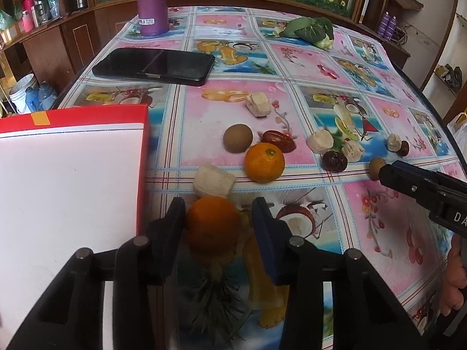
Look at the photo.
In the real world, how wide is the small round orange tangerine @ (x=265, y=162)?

My estimate is 1.2 inches.

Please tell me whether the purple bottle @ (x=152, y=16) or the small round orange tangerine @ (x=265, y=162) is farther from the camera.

The purple bottle.

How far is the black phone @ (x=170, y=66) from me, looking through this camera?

It's 9.4 inches away.

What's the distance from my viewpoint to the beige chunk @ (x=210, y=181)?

Looks like 5.2 inches.

